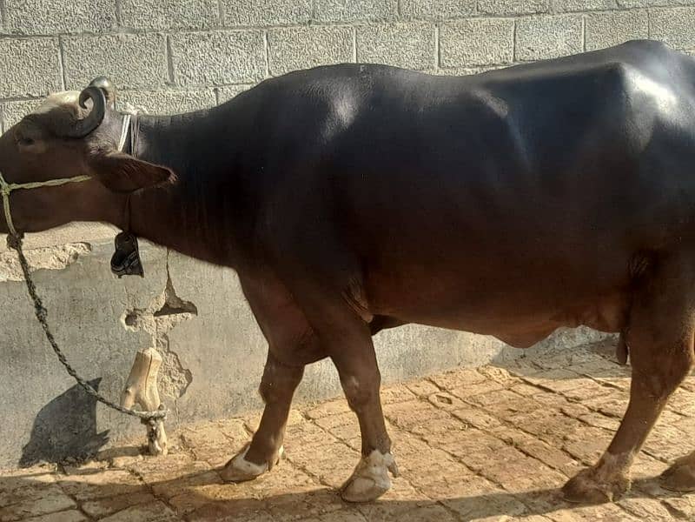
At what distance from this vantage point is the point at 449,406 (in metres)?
5.13

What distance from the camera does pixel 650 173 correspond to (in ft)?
11.8

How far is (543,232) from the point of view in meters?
3.64

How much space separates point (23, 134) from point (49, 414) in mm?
1486

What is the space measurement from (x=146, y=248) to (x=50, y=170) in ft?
3.42

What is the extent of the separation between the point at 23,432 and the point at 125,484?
23.9 inches

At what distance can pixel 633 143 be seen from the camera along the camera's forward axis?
3.60 metres

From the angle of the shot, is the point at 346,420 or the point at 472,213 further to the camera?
the point at 346,420

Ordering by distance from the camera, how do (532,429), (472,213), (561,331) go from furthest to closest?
(561,331), (532,429), (472,213)

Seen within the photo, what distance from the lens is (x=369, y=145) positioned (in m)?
3.71

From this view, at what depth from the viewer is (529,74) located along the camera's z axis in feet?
12.5

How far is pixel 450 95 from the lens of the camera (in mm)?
3777

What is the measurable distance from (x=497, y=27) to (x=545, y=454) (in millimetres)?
2622

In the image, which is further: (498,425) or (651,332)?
(498,425)

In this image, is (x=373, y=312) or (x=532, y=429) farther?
(x=532, y=429)

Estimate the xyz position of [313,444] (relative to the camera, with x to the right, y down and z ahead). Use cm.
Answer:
(-17, 90, 470)

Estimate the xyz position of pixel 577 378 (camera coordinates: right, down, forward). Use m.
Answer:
(1.33, 0.68, 5.50)

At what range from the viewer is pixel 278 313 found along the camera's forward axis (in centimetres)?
408

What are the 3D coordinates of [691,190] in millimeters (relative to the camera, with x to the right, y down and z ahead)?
(1310, -269, 3623)

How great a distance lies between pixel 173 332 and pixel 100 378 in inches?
16.8

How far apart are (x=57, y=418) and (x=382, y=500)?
1682mm

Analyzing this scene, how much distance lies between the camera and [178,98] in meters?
5.07

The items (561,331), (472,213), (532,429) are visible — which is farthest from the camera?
(561,331)
